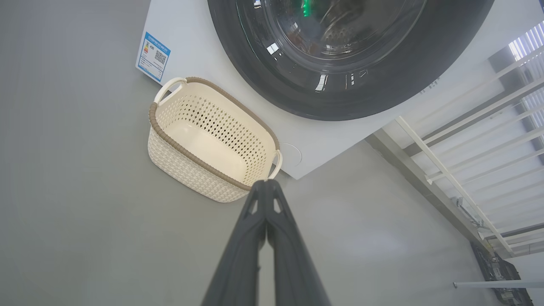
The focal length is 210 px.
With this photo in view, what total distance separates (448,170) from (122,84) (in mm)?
1941

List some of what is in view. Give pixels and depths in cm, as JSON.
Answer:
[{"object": "white railing", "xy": [451, 176], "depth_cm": 148.5}]

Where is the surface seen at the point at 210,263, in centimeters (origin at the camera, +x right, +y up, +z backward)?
(-12.4, -23.4, -41.7)

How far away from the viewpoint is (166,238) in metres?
0.393

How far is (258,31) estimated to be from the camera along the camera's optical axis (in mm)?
407

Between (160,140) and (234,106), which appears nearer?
(160,140)

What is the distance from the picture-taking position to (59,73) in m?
0.420

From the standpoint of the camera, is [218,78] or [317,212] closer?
[218,78]

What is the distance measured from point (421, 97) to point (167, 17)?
0.561 m

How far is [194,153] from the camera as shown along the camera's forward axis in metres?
0.535

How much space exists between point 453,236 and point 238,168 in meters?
1.785

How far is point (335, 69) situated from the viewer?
0.436 meters

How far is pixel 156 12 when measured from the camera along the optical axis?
42.2cm

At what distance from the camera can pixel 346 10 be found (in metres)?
0.376

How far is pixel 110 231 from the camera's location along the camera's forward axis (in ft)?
1.142

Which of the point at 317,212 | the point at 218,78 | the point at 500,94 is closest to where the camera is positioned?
the point at 218,78

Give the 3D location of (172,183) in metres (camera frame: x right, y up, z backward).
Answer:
(-0.218, -0.079, -0.455)

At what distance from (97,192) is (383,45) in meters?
0.592
